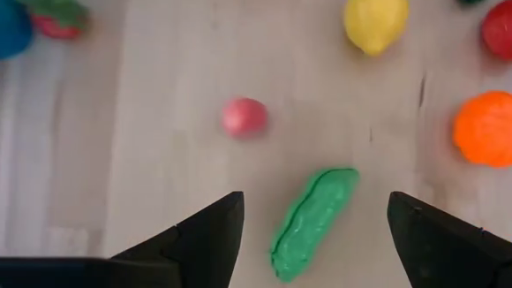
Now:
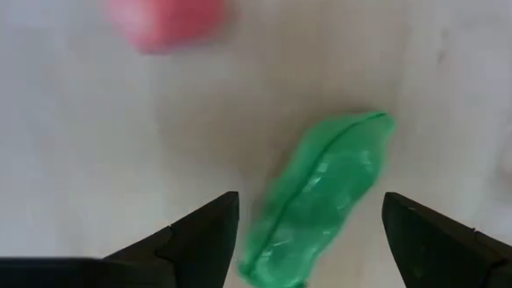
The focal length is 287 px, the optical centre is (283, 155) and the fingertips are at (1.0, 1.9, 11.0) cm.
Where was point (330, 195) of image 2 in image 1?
[321, 208]
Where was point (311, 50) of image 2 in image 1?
[306, 137]
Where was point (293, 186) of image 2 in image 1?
[299, 201]
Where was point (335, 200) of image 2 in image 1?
[324, 211]
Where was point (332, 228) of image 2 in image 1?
[322, 227]
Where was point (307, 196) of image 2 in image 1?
[308, 207]
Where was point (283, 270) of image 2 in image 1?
[295, 250]
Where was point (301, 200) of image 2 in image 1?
[304, 209]
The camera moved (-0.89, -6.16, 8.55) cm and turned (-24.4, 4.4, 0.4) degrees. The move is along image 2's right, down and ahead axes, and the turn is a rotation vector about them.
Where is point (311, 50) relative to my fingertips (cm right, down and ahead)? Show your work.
Match in image 1: (306, 137)
Lens distortion: small
With the camera's turn undone = (306, 137) rotated by (24.4, -4.4, -0.4) degrees = (284, 3)
Parallax in y = 3 - 50 = -47 px
Pixels from centre = 3 - 155 = -152 px
Depth = (focal length * move down - pixels from centre * move ahead) / parallax = (287 * (-6.16) - (-152) * 8.55) / (-47) = (-1767.92 - (-1299.6)) / (-47) = -468.32 / (-47) = 10.0 cm
Right of the camera = (x - centre x) * depth / focal length = (311 - 283) * 10.0 / 287 = 1.0 cm
Down from the camera = (y - centre y) * depth / focal length = (50 - 155) * 10.0 / 287 = -3.7 cm
Offset = (right, down, depth) - fingertips = (1.0, -3.7, 10.0) - (1.0, 1.9, 11.0) = (0.0, -5.6, -1.0) cm
If I closed now, would that point be between the fingertips? no
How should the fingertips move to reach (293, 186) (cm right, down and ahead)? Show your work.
Match in image 1: (299, 201)
Lens distortion: small
With the camera's turn undone = (299, 201) rotated by (24.4, -4.4, -0.4) degrees = (277, 76)
Parallax in y = 76 - 186 = -110 px
Pixels from centre = 76 - 155 = -79 px
Depth = (focal length * move down - pixels from centre * move ahead) / parallax = (287 * (-6.16) - (-79) * 8.55) / (-110) = (-1767.92 - (-675.45)) / (-110) = -1092.47 / (-110) = 9.9 cm
Right of the camera = (x - centre x) * depth / focal length = (293 - 283) * 9.9 / 287 = 0.3 cm
Down from the camera = (y - centre y) * depth / focal length = (186 - 155) * 9.9 / 287 = 1.1 cm
Offset = (right, down, depth) - fingertips = (0.3, 1.1, 9.9) - (1.0, 1.9, 11.0) = (-0.7, -0.8, -1.1) cm
If I closed now, would that point be between the fingertips? maybe
